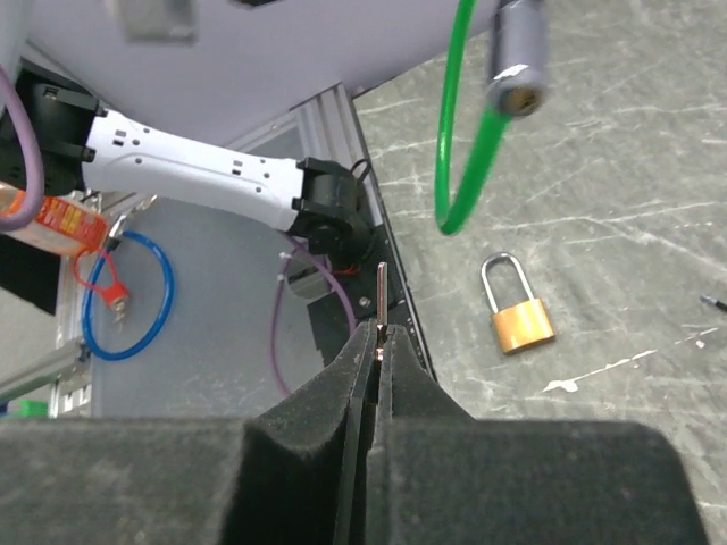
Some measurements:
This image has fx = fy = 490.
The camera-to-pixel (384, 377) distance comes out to 3.8 inches.
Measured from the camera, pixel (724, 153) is 19.5 inches away.
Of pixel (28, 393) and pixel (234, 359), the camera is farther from pixel (28, 393).
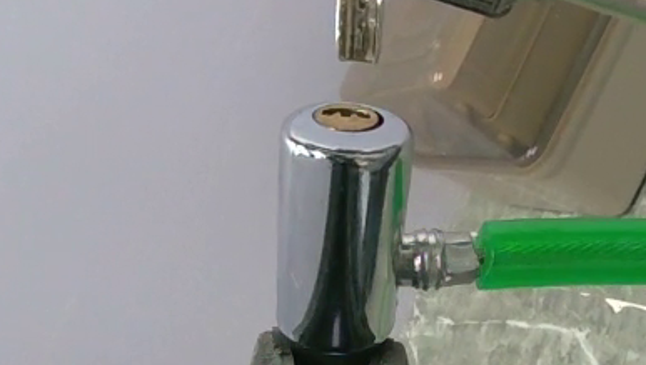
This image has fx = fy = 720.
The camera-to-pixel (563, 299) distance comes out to 23.3 inches.
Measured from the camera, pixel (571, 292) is 23.2 inches away.
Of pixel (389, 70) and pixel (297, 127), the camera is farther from pixel (389, 70).
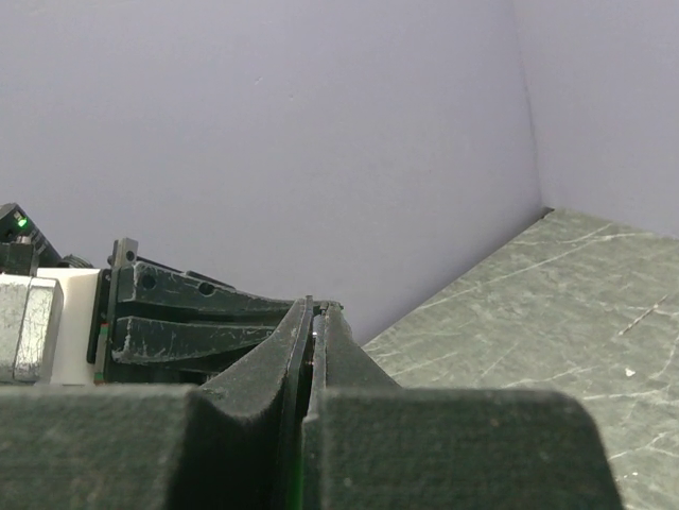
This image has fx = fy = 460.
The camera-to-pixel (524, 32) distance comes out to 30.5 inches.
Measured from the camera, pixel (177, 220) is 24.3 inches away.
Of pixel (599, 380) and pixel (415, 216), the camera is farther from pixel (415, 216).
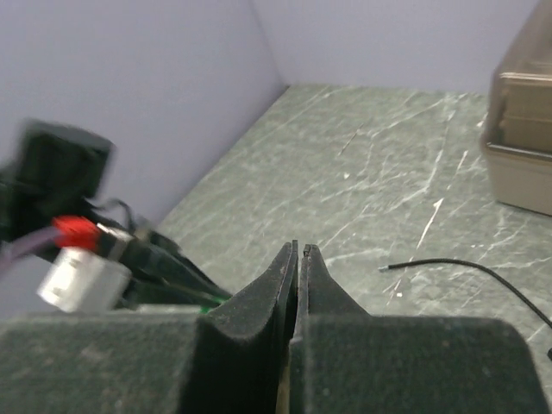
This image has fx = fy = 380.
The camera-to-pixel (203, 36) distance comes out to 31.8 inches.
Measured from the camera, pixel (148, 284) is 12.6 inches away.
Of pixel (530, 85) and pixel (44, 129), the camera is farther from pixel (530, 85).
